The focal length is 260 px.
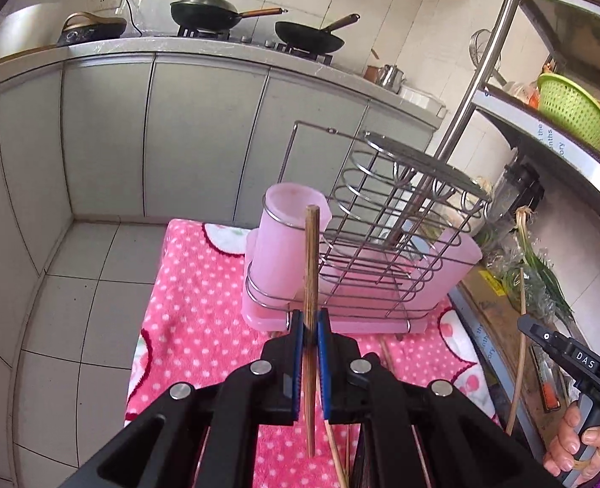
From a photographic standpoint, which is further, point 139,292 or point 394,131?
point 394,131

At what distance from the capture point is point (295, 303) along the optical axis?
0.301 m

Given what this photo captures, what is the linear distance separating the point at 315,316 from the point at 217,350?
0.199 m

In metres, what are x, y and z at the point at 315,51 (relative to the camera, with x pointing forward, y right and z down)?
(0.904, 0.055, -0.827)

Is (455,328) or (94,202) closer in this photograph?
(455,328)

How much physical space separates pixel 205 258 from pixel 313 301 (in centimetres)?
27.4

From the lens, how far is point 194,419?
61 mm

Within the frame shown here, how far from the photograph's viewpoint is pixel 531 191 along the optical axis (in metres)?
0.484

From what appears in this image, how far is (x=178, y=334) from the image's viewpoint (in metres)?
0.264

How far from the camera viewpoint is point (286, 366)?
0.270 feet

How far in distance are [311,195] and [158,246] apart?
0.922 meters

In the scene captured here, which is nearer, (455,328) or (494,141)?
(455,328)

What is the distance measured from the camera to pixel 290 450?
0.663ft

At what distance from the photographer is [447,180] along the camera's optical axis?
0.186 m

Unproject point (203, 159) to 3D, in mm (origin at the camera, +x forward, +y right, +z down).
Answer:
(884, -356, -312)

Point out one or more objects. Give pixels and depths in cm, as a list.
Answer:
- pink cup [290,235]: 22.1 cm

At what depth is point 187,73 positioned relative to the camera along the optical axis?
2.159 feet

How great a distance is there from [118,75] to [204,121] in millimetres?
375
